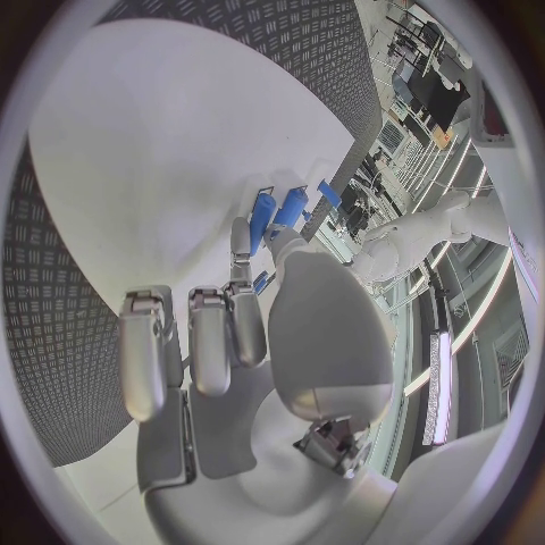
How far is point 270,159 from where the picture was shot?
0.11 metres

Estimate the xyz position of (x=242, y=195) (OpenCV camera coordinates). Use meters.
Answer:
(-0.020, -0.049, 0.115)

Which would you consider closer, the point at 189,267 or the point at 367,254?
the point at 189,267

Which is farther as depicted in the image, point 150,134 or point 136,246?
point 136,246

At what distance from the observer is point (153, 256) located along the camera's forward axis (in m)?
0.08

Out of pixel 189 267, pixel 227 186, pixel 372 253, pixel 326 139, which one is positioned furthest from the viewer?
pixel 372 253

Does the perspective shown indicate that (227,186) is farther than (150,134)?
Yes

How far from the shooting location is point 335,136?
0.549 ft

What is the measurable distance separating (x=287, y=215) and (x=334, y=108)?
0.12 metres

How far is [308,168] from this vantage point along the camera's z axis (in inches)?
6.67

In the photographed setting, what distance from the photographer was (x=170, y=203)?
0.07 metres

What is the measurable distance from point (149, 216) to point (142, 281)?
0.141 feet

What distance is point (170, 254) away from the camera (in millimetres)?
94

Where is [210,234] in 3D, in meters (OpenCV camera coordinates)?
(-0.045, -0.024, 0.116)

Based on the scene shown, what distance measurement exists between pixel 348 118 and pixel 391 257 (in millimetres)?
264

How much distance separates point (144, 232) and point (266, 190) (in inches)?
3.44

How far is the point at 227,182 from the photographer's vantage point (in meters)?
0.09

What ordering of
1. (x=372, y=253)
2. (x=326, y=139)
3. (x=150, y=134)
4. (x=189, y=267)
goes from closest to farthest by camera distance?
(x=150, y=134) → (x=189, y=267) → (x=326, y=139) → (x=372, y=253)

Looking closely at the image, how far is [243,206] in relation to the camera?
12.2cm

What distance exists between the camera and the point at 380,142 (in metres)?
1.62

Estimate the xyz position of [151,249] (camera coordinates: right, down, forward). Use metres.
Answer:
(-0.070, -0.011, 0.077)

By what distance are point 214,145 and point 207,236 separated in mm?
59

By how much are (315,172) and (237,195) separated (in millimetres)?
137
